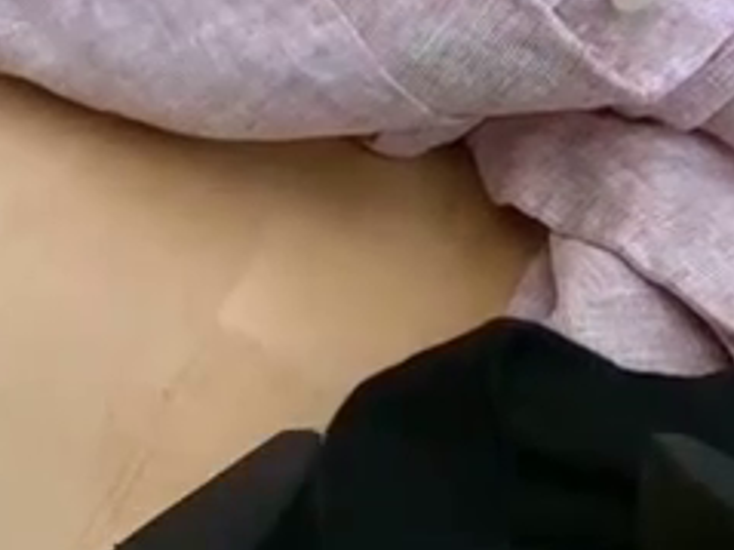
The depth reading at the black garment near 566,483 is 173 millimeters.
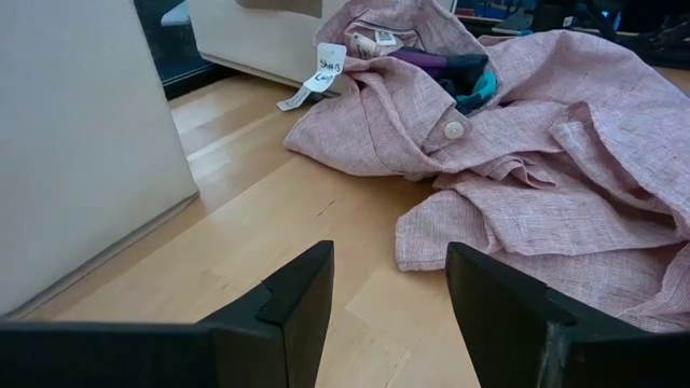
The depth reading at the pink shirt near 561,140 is 245 millimeters.
